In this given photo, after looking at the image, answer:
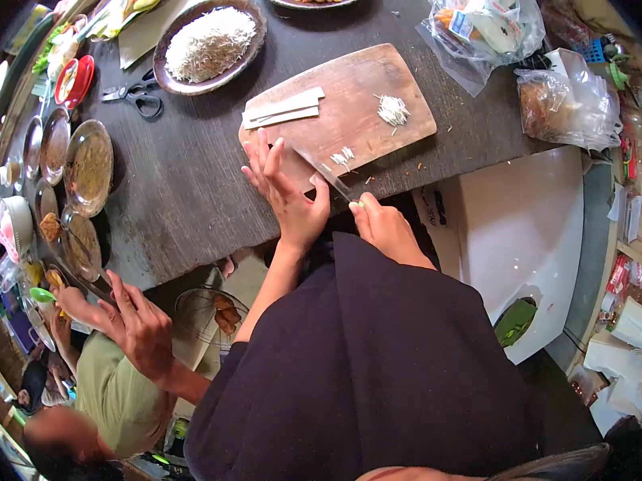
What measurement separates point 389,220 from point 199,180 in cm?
28.8

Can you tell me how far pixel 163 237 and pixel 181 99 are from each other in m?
0.240

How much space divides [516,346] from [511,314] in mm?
311

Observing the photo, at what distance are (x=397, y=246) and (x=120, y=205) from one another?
0.488 metres

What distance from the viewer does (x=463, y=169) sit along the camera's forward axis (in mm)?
346

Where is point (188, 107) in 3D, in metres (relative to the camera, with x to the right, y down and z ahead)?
(-0.206, -0.211, 0.303)

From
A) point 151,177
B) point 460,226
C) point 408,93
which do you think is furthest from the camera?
point 460,226

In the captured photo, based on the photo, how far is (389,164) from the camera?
1.121ft

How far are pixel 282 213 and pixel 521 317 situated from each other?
2.481ft

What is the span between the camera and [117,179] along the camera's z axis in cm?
33.2

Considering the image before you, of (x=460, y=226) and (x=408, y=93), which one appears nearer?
(x=408, y=93)

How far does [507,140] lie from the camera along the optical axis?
32.1cm

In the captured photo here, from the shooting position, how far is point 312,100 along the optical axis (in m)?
0.295

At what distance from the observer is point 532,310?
21.10 inches

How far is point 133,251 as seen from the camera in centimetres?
38.1

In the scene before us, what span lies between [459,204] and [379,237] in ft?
1.018

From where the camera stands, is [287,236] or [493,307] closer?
[287,236]

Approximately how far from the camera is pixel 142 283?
0.403 metres

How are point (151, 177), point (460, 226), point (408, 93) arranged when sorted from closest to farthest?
point (408, 93), point (151, 177), point (460, 226)

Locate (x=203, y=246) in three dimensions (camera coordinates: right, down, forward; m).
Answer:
(-0.198, 0.009, 0.380)

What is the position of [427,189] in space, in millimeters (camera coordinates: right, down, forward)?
(296, -143, 630)

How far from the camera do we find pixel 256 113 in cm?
30.1

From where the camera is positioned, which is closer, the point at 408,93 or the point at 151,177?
the point at 408,93
